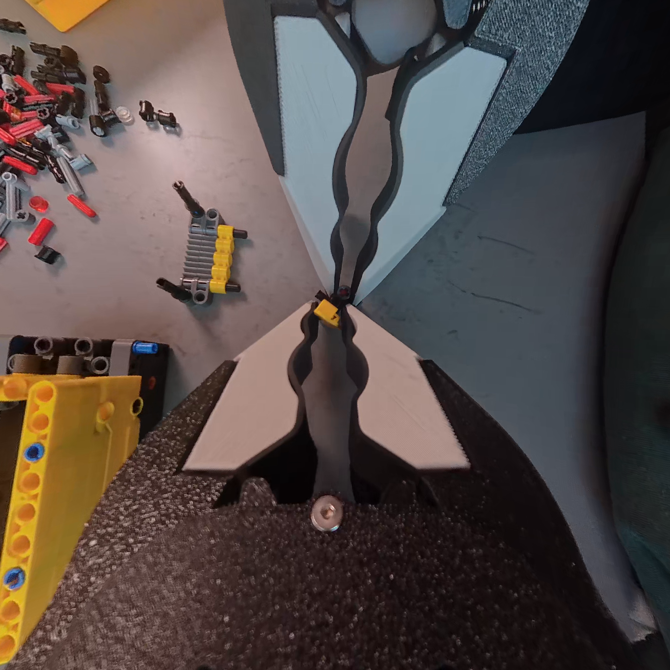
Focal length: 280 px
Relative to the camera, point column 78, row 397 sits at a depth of 8.9 centimeters.
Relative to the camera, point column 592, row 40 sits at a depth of 17.3 centimeters.
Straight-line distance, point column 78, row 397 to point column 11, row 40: 24.7 centimeters.
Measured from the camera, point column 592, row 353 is 17.0 centimeters away.
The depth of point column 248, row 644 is 3.8 centimeters.
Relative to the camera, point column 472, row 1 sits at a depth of 7.5 centimeters.
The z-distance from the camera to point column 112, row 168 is 16.7 centimeters.
